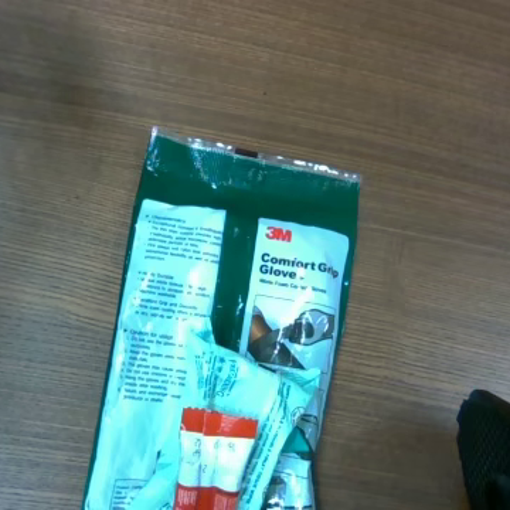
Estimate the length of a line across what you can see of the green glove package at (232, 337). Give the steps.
True size ≈ 12.6 cm
Edges: (117, 318), (334, 355)
Size in pixels = √((334 − 117)² + (355 − 318)²) = 220 px
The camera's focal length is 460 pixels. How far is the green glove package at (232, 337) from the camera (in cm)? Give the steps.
Distance = focal length × true size ÷ size in pixels = 460 × 12.6 ÷ 220 = 26.3 cm
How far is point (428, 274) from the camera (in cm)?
30.2
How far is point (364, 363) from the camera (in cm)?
28.6
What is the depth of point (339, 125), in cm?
31.0
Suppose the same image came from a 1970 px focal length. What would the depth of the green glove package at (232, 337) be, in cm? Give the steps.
Distance = focal length × true size ÷ size in pixels = 1970 × 12.6 ÷ 220 = 112.8 cm
